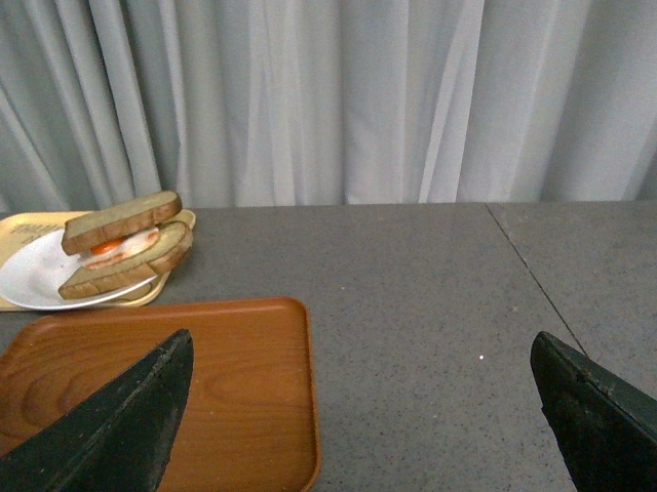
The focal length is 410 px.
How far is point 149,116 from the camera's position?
60.8 cm

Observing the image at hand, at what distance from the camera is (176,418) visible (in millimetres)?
90

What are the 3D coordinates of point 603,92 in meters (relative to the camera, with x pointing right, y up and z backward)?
(0.400, 0.231, -0.590)

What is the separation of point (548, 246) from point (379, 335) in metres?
0.312

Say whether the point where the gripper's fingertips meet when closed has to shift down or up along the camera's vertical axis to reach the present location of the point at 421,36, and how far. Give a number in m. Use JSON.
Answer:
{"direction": "up", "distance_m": 0.301}

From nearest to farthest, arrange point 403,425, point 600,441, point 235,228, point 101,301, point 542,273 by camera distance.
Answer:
1. point 600,441
2. point 403,425
3. point 101,301
4. point 542,273
5. point 235,228

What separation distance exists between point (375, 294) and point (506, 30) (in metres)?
0.384

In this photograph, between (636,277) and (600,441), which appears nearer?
(600,441)

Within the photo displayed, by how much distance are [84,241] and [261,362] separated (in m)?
0.259

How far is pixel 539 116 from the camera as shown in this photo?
61.3 cm

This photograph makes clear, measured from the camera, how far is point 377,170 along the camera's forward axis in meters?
0.637

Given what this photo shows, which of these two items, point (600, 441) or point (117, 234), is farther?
point (117, 234)

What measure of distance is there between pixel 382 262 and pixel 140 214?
30.8 cm

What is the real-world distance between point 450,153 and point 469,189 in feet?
0.263

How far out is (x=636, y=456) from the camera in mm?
69

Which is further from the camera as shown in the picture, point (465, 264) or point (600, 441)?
point (465, 264)

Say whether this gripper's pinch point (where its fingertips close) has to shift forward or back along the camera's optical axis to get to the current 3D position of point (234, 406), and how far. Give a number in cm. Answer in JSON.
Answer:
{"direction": "forward", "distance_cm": 26.1}

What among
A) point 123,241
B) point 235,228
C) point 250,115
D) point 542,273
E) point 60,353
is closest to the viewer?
point 60,353

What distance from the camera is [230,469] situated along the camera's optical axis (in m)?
0.315

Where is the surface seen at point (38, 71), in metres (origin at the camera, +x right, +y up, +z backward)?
(-0.411, 0.255, -0.573)

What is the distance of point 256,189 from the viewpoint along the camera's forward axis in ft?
2.154

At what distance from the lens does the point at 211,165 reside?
0.655 meters

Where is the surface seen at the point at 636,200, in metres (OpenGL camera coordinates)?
(0.536, 0.088, -0.704)

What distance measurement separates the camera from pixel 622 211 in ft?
2.190

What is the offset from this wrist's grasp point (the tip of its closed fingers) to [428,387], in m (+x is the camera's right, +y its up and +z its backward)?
(0.085, -0.105, -0.279)

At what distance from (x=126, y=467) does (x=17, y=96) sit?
0.712m

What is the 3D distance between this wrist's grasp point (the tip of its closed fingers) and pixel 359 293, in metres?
0.394
